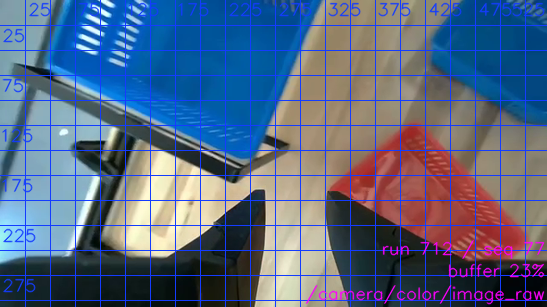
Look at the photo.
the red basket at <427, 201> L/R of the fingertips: right
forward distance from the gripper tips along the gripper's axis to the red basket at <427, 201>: 19cm
